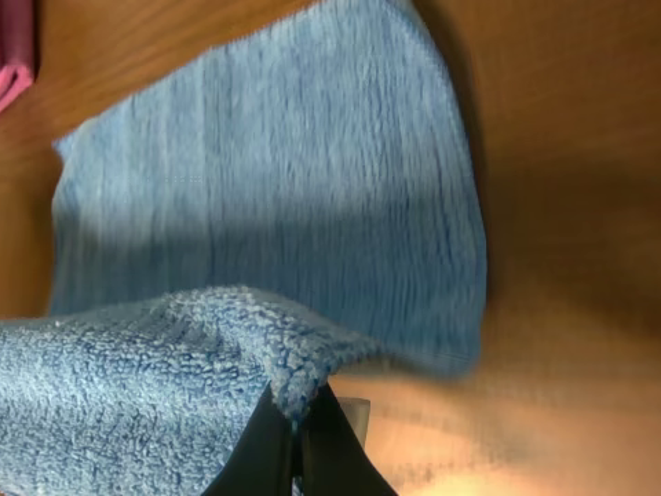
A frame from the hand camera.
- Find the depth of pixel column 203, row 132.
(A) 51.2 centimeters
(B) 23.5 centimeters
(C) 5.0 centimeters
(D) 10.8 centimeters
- (B)
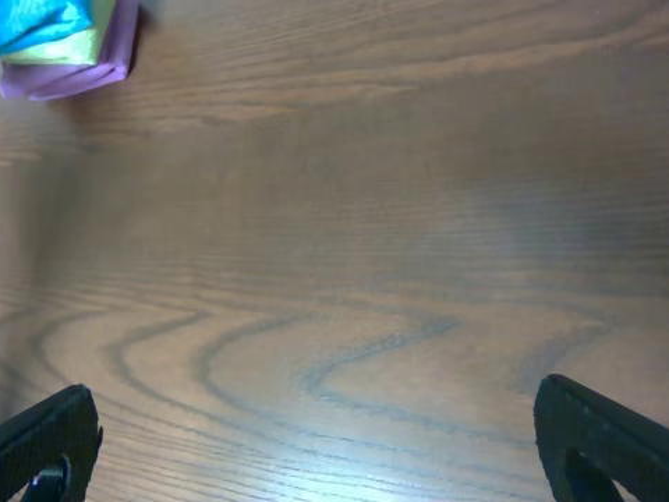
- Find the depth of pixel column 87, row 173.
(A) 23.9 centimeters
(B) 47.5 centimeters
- (B)
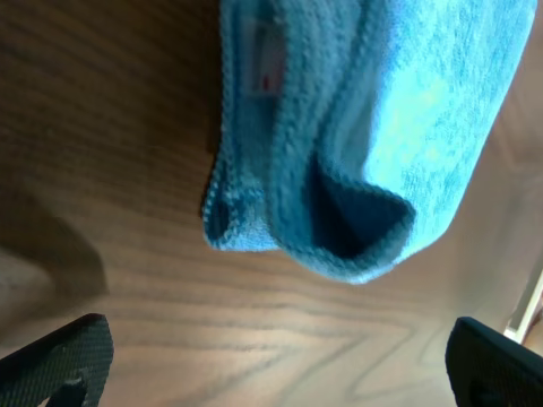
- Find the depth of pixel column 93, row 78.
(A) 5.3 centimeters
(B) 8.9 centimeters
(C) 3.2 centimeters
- (B)
